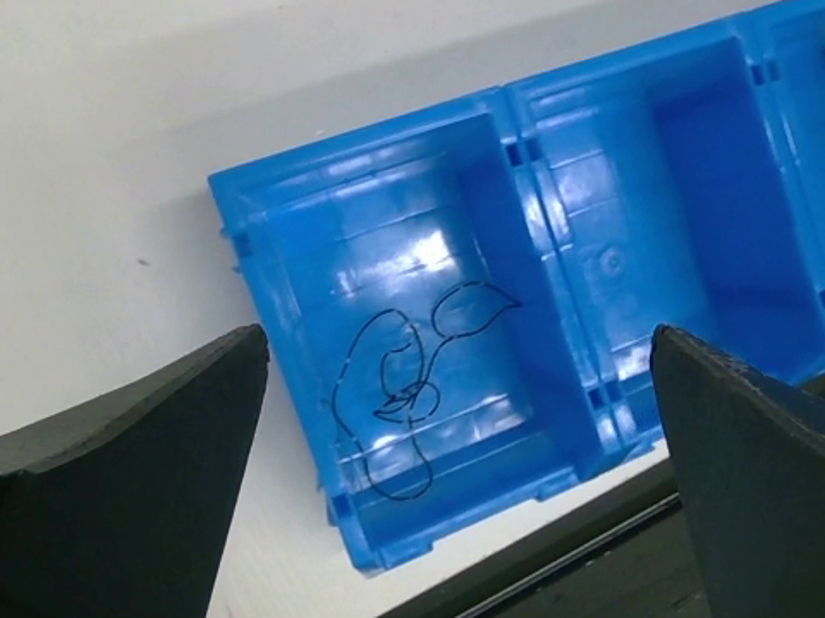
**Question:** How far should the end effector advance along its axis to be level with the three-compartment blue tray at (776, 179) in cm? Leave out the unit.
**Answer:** 20.0

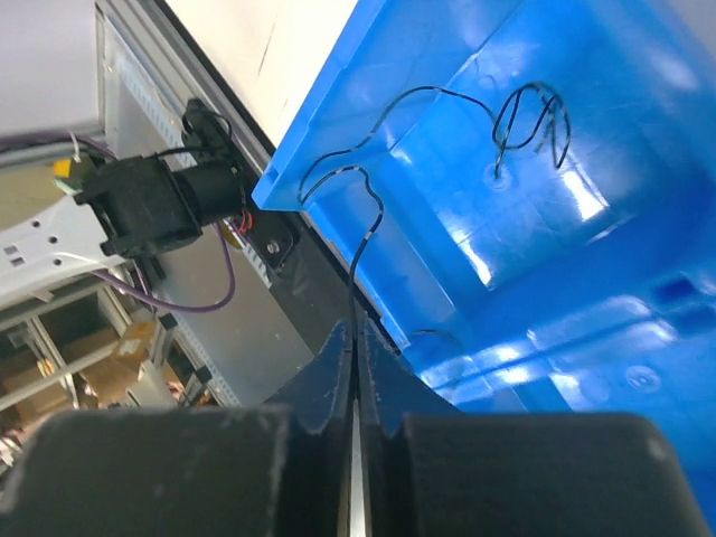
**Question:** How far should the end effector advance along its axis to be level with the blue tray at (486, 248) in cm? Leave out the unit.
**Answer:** 12.1

